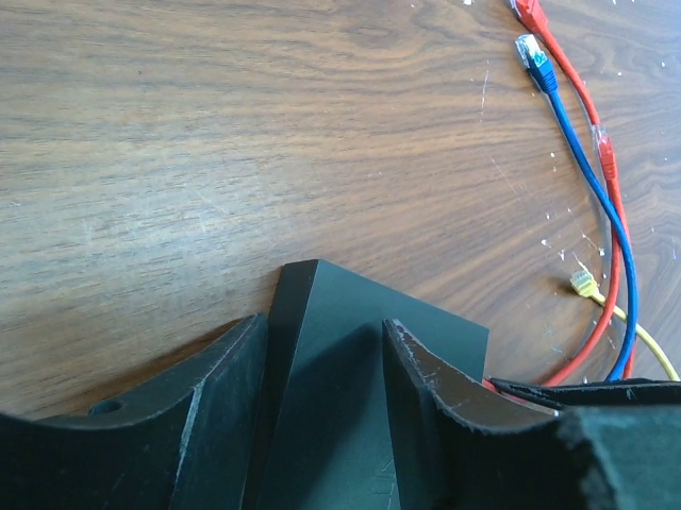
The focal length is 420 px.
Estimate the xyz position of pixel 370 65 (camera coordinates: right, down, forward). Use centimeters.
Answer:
(1.1, -9.2, 19.7)

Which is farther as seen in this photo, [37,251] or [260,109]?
[260,109]

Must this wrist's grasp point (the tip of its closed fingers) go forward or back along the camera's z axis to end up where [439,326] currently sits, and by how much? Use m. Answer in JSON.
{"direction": "forward", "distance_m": 0.026}

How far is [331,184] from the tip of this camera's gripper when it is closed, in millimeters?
63

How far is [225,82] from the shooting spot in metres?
0.152

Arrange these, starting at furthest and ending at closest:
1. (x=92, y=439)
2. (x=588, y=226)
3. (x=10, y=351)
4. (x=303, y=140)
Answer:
(x=588, y=226) > (x=303, y=140) > (x=10, y=351) > (x=92, y=439)

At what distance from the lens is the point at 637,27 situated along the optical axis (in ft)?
1.417

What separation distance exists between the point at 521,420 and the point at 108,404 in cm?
7.2

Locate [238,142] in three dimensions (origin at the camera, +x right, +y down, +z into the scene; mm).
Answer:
(-40, -43, 154)

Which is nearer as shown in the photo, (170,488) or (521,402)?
(170,488)

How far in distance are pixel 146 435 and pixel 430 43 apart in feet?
0.763

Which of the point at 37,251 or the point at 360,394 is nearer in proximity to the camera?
the point at 37,251

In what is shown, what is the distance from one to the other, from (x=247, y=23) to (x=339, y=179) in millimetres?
70

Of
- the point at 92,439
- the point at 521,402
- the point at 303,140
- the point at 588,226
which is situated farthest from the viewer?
the point at 588,226

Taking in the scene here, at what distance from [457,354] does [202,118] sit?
138 millimetres

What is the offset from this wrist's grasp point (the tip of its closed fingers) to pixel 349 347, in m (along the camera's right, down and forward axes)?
(0.009, 0.008, 0.002)

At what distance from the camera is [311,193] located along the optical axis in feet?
0.561

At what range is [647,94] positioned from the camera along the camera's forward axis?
1.417 ft

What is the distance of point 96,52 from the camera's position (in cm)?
12.8

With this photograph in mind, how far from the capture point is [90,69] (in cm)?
12.7

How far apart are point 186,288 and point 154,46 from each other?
83 mm

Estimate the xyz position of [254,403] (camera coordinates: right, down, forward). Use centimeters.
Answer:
(-2.8, 4.4, 12.5)

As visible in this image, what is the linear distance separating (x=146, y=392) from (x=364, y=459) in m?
0.093

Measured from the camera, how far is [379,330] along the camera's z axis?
0.524ft

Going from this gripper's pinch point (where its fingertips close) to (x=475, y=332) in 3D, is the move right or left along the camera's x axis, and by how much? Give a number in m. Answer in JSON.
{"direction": "right", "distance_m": 0.066}

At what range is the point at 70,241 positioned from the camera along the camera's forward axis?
0.393 ft

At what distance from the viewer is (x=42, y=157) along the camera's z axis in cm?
11.7
